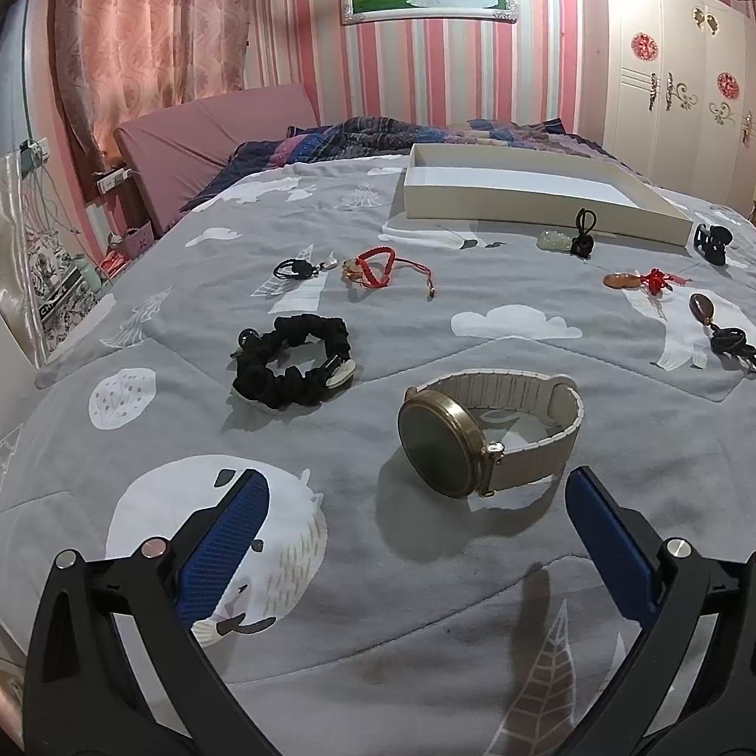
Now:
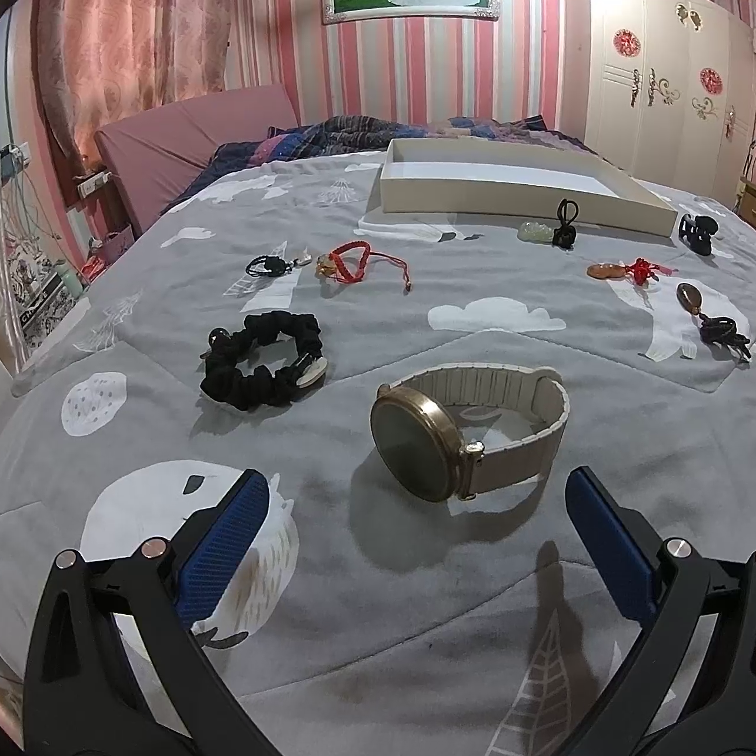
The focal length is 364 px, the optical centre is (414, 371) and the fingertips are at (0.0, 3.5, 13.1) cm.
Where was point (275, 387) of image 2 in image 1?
[307, 386]
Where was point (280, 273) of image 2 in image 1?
[306, 277]
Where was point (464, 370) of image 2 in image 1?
[485, 375]
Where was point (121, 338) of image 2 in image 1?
[149, 335]
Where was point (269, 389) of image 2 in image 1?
[301, 388]
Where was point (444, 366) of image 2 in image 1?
[467, 371]
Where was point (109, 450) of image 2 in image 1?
[144, 441]
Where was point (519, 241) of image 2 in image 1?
[538, 249]
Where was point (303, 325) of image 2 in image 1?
[333, 328]
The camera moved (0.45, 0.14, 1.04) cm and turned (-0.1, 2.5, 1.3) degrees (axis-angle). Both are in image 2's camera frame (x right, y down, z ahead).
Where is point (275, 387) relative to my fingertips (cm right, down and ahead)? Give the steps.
In image 1: (307, 386)
Lens distortion: too large to triangulate
Depth ≈ 15.9 cm
Right of the camera ≈ -6.4 cm
Down from the camera ≈ 0.7 cm
Offset = (right, down, depth) - fingertips = (-6.4, 0.7, 15.9) - (0.0, 3.5, 13.1) = (-6.4, -2.8, 2.8) cm
If I closed now, would that point be between the fingertips? no
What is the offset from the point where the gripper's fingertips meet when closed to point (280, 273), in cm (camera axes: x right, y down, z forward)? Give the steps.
In image 1: (306, 277)
Lens distortion: small
Without the rotation = (306, 277) rotated by (0.1, -2.5, -1.3) degrees = (286, 278)
Parallax in x = 286 - 280 = 6 px, too small to triangulate
Depth ≈ 24.7 cm
Right of the camera ≈ -9.8 cm
Down from the camera ≈ -7.1 cm
Offset = (right, down, depth) - fingertips = (-9.8, -7.1, 24.7) - (0.0, 3.5, 13.1) = (-9.8, -10.6, 11.6) cm
If I closed now, would that point be between the fingertips? no
